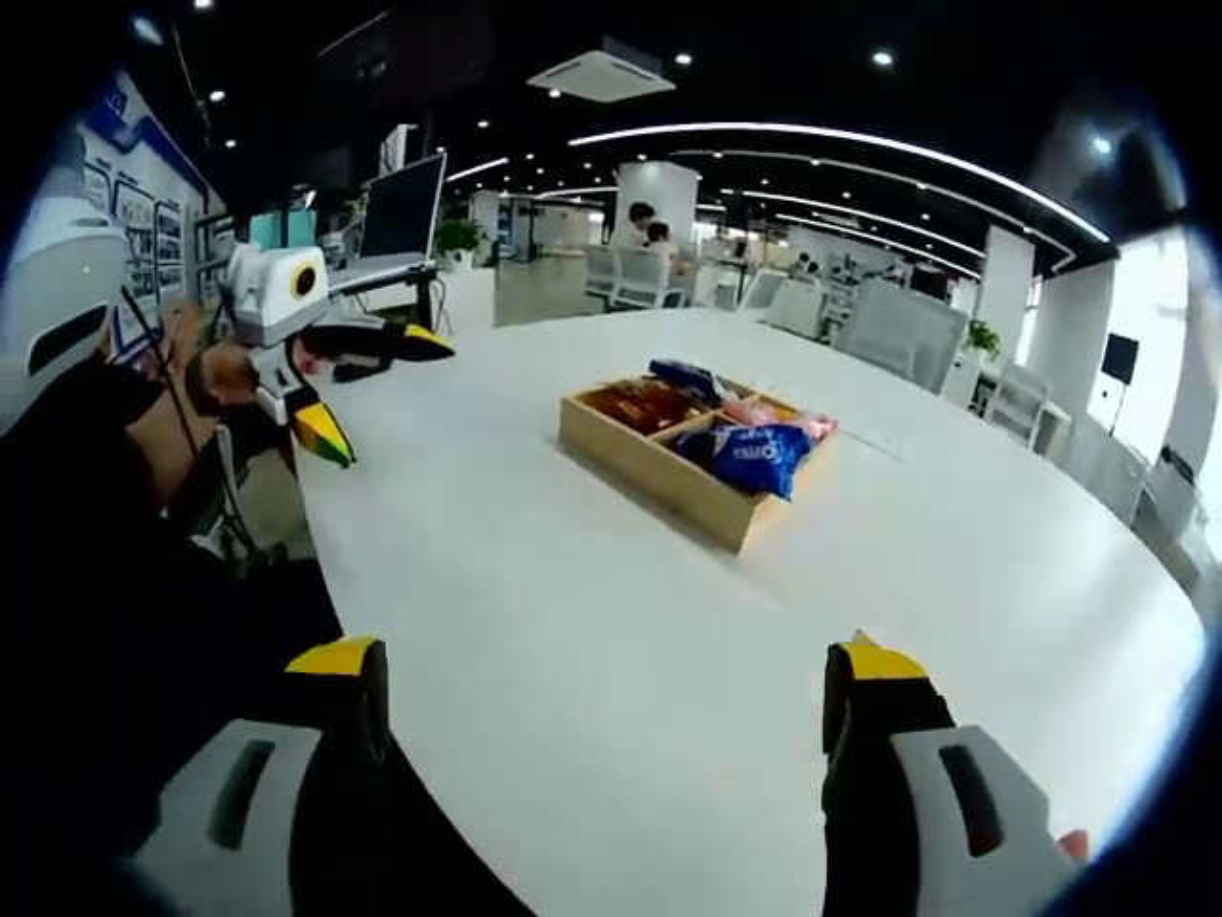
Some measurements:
Width of the blue Oreo packet seen at <757, 459> please. [mm]
=> About 41 mm.
Which is at a greater distance from the camera, the wooden compartment box or the blue Oreo packet seen at <757, 459>?
=> It would be the wooden compartment box.
How much distance lies between the wooden compartment box seen at <646, 463> and the blue Oreo packet seen at <757, 459>, point to point in mm?
=> Roughly 94 mm.
